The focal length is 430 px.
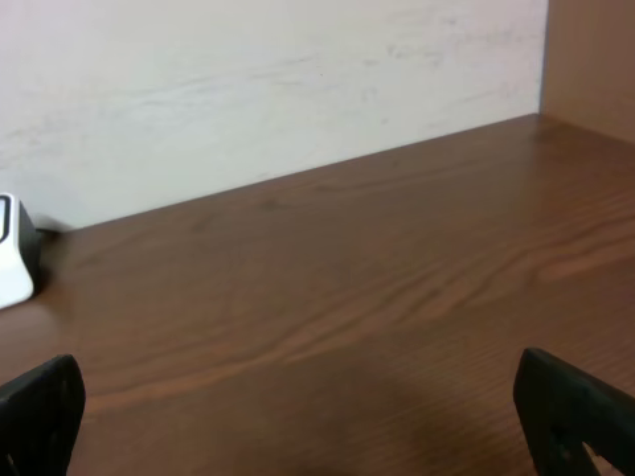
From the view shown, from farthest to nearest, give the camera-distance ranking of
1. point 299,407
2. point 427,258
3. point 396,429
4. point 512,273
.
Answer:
1. point 427,258
2. point 512,273
3. point 299,407
4. point 396,429

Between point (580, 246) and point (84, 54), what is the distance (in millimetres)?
563

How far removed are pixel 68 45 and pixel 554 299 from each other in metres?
0.559

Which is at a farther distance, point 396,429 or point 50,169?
point 50,169

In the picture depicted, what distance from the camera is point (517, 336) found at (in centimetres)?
32.3

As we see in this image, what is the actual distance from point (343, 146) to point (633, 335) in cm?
42.8

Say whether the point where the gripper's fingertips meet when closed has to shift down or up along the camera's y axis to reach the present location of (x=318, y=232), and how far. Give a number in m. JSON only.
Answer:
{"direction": "up", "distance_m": 0.041}

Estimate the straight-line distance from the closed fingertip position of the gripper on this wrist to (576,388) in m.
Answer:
0.055

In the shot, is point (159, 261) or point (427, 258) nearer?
point (427, 258)

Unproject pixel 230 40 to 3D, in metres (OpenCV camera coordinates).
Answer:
(-0.108, -0.245, 0.524)

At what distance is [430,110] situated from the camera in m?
0.657

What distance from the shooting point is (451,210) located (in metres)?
0.490

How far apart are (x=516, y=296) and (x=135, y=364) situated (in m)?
0.318

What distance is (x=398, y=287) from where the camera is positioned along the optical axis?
1.271 feet

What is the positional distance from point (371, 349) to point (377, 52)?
0.430 metres

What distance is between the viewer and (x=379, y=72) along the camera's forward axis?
604mm

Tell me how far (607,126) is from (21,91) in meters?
0.751

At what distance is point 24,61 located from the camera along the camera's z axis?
46.5 cm

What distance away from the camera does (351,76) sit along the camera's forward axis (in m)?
0.594

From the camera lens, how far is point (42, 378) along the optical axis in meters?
0.079

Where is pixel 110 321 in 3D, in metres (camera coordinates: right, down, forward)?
(-0.197, 0.080, 0.396)

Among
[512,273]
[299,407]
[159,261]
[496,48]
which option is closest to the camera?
[299,407]

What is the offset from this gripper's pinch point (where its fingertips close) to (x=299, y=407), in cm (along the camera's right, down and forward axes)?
(-0.6, 8.1, 19.7)

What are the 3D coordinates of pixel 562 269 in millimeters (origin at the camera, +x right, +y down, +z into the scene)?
(210, 27, 381)

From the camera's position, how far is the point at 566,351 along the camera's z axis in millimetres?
306

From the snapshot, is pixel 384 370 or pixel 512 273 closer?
pixel 384 370

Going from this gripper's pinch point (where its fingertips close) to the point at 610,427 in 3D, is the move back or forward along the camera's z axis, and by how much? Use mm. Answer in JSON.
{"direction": "back", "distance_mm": 23}
